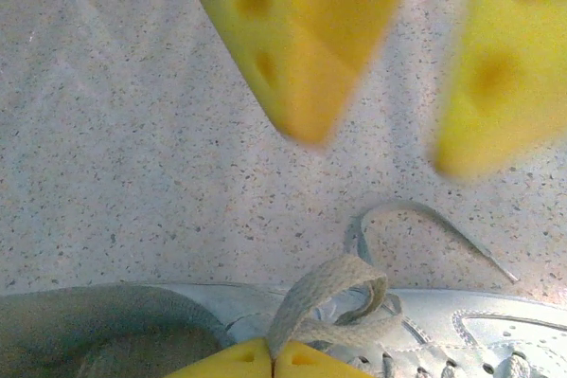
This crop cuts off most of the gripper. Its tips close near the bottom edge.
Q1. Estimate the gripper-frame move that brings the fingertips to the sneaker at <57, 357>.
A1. 3.4 in to the left; 1.6 in down; 1.4 in forward

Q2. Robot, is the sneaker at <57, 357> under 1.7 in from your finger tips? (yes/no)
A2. no

